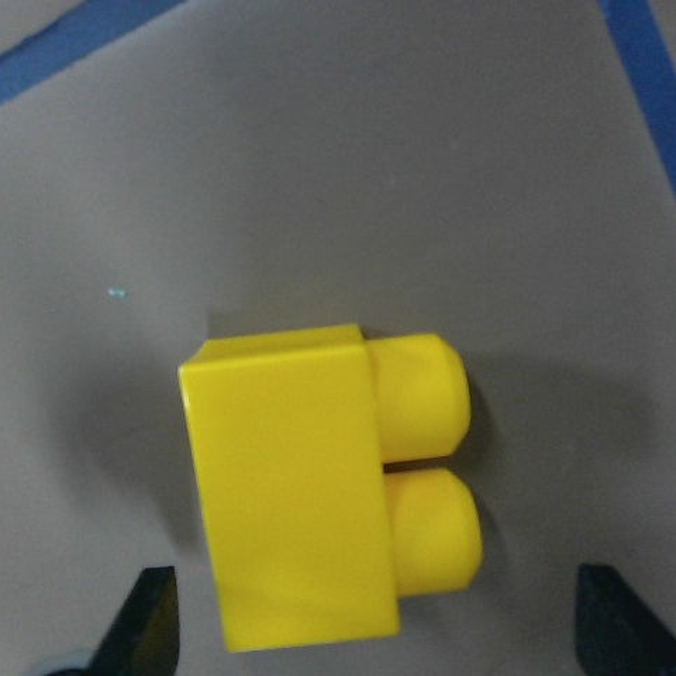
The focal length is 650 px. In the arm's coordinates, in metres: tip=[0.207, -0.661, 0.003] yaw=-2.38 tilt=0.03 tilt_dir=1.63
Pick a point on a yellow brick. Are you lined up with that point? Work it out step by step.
Yellow brick: pixel (311, 485)
Where the gripper would land: (379, 574)
Offset right in the image ~ -0.015 m
Offset up in the image ~ 0.032 m
Image right, in the arm's axes = (cos(yaw), sin(yaw)) = (cos(-2.38), sin(-2.38)) = (-0.724, -0.690)
Image up, in the arm's axes = (-sin(yaw), cos(yaw)) = (0.690, -0.724)
Move = offset right * image right + offset up * image up = -0.015 * (-0.724, -0.690) + 0.032 * (0.690, -0.724) = (0.033, -0.013) m
Target = tip + move = (0.207, -0.661) + (0.033, -0.013) = (0.240, -0.674) m
Length of the move = sqrt(0.033**2 + (-0.013)**2) = 0.035 m
Lined up (within 0.02 m)? 0.035 >= 0.02, so no
